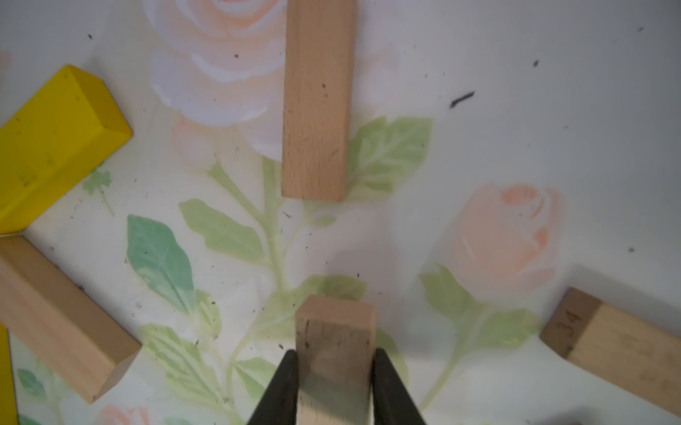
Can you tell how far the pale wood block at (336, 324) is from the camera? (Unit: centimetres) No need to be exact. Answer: I'd estimate 9 centimetres.
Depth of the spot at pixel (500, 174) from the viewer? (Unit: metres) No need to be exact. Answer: It's roughly 0.10 metres from the lens.
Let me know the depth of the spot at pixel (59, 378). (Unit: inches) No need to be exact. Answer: It's roughly 5 inches from the lens.
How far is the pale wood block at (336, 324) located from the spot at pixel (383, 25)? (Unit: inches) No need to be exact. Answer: roughly 4 inches
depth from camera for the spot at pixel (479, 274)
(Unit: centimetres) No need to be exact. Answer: It's roughly 10 centimetres from the lens.
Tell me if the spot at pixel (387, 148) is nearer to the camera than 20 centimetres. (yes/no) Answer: Yes.
